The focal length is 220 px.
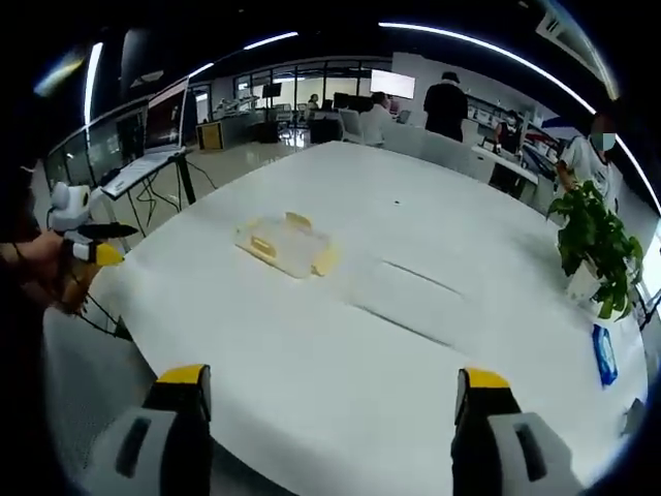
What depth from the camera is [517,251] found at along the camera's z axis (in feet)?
1.373

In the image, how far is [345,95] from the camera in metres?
3.636

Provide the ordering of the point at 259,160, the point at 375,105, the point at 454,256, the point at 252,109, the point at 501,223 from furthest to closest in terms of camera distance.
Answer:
the point at 252,109 > the point at 259,160 > the point at 375,105 > the point at 501,223 > the point at 454,256

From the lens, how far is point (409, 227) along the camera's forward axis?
446 mm

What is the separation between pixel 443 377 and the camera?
21.7cm

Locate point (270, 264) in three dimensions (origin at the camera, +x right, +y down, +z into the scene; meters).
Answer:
(-0.102, 0.000, 0.349)

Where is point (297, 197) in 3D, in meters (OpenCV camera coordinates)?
(-0.084, -0.166, 0.521)

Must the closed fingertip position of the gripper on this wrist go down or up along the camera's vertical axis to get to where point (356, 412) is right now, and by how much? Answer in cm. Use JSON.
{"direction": "down", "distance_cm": 10.3}

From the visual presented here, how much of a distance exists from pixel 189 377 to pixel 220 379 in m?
0.164

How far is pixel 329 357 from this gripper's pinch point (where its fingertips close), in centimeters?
12.5

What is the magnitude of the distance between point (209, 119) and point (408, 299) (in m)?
6.550

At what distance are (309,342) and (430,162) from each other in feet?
3.379

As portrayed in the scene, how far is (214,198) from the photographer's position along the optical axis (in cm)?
52.6

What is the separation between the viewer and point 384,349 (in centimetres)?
24.9

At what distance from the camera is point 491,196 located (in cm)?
68.4

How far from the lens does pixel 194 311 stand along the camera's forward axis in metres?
0.270

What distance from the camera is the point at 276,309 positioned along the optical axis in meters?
0.286

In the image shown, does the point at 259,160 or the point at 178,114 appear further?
the point at 259,160

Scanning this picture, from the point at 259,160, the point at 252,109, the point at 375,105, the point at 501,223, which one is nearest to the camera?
the point at 501,223

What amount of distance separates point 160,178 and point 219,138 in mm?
1596

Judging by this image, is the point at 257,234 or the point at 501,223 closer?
the point at 257,234

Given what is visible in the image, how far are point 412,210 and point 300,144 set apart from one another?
409.9cm

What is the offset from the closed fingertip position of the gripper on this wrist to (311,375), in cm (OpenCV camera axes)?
(-3.4, 7.0, 9.4)

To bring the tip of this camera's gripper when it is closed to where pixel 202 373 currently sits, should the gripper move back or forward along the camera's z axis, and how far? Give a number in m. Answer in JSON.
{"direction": "back", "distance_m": 0.042}

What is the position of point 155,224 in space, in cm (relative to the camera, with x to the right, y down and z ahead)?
(-186.0, -41.7, 170.9)

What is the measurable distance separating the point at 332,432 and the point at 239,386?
114mm

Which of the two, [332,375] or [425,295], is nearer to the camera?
[332,375]
